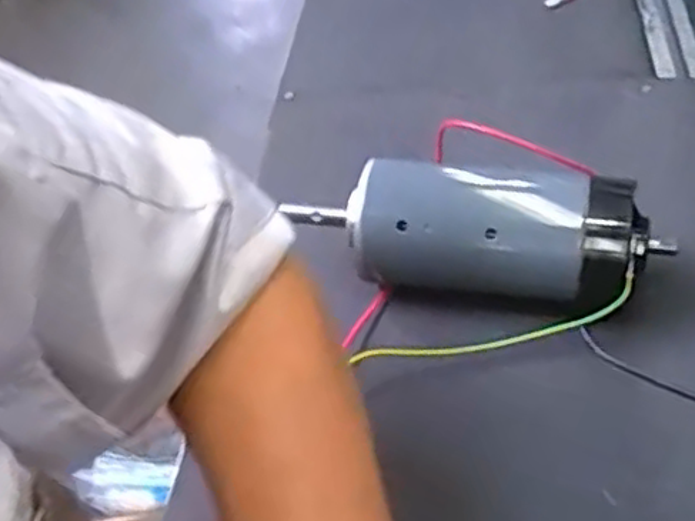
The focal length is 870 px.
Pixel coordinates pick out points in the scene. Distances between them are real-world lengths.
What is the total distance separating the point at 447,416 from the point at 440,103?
299 millimetres

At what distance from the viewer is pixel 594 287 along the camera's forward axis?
497 mm

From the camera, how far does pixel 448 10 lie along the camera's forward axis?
85.7 cm

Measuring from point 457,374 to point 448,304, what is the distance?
5.6cm

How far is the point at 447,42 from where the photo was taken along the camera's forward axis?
30.36 inches

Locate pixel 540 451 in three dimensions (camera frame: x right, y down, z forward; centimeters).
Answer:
(10.4, 10.1, 44.9)

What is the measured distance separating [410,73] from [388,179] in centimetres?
22.8

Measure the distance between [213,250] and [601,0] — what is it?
1.962 feet

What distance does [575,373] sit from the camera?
1.589ft

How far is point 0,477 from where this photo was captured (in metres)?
0.22

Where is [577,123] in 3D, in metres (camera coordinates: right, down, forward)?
(0.179, -0.105, 0.658)

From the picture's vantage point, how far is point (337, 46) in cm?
81.2

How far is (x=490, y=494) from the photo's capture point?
1.435ft

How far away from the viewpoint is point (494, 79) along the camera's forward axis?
70.9 centimetres

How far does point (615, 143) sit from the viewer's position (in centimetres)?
63.1

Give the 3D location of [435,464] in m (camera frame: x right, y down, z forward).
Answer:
(0.049, 0.107, 0.452)
